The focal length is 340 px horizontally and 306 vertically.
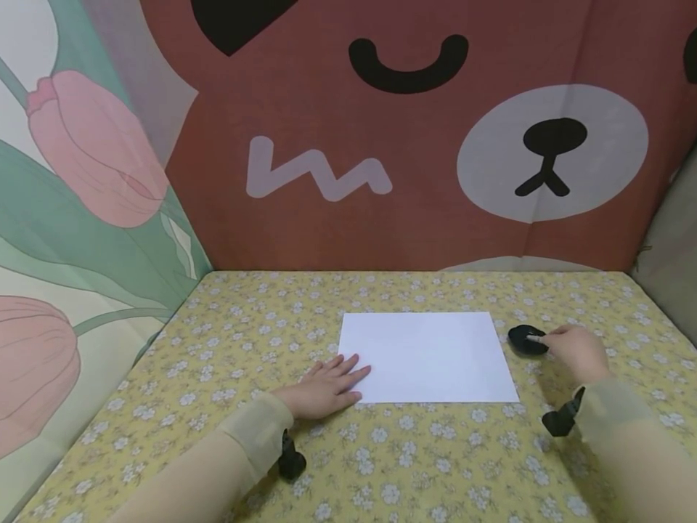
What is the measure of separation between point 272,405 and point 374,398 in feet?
0.561

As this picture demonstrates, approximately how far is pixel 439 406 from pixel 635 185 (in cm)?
59.3

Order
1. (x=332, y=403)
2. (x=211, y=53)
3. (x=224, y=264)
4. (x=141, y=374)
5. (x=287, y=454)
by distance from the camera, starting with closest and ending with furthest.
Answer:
(x=287, y=454) < (x=332, y=403) < (x=211, y=53) < (x=141, y=374) < (x=224, y=264)

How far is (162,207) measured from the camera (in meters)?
0.732

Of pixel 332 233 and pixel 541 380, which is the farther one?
pixel 332 233

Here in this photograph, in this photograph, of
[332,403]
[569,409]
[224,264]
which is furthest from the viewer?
[224,264]

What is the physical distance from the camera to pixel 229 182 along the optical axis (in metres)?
0.722

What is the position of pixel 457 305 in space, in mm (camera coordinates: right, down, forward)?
(230, 103, 704)

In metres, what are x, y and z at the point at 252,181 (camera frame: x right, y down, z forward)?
(-0.190, -0.177, 0.716)

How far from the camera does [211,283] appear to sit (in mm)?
854

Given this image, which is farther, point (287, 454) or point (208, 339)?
point (208, 339)

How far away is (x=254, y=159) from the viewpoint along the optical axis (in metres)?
0.688

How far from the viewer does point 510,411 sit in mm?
498

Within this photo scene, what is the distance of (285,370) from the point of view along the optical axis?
610 mm

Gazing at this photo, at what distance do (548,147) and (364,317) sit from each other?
50.1 cm

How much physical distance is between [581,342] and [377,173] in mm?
470

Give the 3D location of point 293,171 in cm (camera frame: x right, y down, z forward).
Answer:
(-10.6, -19.7, 69.4)

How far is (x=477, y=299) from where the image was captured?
0.710 meters

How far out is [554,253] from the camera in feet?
2.427

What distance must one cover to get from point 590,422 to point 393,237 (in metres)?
0.511

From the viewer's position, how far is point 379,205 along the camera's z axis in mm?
719

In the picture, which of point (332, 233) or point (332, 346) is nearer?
point (332, 346)

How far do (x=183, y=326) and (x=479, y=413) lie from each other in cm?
59.0
